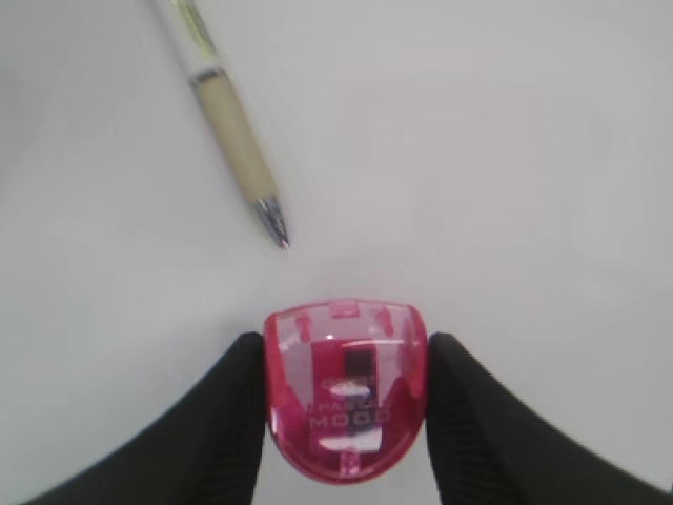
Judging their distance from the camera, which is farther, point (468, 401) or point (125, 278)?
point (125, 278)

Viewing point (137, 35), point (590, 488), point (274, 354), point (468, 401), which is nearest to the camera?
point (590, 488)

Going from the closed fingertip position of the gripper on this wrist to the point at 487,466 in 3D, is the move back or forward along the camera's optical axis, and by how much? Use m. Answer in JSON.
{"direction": "back", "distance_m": 0.045}

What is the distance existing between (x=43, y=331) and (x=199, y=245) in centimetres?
5.5

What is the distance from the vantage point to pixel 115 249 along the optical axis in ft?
0.535

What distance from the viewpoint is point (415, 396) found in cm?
11.1

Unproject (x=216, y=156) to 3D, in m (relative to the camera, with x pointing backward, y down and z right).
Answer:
(-0.162, -0.025, -0.038)

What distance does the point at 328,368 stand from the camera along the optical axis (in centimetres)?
10.8

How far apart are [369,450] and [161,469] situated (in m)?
0.054

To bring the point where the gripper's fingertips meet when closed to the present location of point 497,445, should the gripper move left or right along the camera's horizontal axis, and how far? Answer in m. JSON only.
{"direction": "right", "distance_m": 0.021}

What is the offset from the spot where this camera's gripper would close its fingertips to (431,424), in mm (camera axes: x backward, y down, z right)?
(10, 8, 18)

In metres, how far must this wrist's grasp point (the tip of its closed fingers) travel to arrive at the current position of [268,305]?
0.054

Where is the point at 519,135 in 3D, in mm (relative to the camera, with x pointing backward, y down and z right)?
(-168, -32, 59)

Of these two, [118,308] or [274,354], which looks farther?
[118,308]

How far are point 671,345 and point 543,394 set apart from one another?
0.047m

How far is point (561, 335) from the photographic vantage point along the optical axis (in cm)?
17.5

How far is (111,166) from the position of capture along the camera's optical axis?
0.160 metres

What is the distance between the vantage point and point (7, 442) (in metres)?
0.166

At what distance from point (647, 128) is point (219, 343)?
15.6 cm

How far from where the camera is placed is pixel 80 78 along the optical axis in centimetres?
15.7

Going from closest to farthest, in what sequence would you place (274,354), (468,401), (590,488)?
(590,488)
(468,401)
(274,354)

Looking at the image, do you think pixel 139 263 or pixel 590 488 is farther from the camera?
pixel 139 263

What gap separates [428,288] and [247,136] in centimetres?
7.6

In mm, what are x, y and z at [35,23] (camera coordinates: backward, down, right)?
(-154, -63, -89)

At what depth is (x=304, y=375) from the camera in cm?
10.8

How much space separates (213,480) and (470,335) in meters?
0.116

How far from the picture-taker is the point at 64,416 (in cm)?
16.6
